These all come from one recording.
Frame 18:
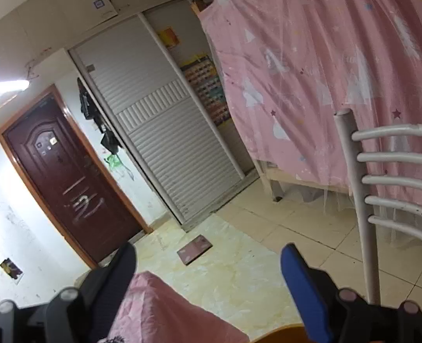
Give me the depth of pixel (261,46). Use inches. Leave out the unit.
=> 45.8
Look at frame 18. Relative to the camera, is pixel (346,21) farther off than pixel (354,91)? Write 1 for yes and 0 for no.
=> 0
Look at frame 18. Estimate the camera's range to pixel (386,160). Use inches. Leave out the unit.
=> 9.8
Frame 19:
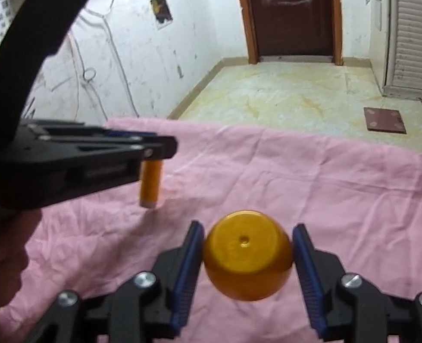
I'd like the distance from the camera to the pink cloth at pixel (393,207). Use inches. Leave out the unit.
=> 6.5
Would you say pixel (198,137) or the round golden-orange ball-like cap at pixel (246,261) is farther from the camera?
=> pixel (198,137)
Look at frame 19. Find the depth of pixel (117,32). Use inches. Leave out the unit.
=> 49.7
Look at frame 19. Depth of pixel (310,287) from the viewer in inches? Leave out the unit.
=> 3.1
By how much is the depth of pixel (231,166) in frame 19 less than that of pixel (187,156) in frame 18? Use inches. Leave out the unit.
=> 73.9
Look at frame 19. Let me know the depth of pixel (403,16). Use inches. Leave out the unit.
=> 45.2
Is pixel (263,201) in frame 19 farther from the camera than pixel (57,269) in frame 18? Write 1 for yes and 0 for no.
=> 0
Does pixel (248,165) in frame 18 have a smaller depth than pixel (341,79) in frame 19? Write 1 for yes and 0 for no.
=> 0
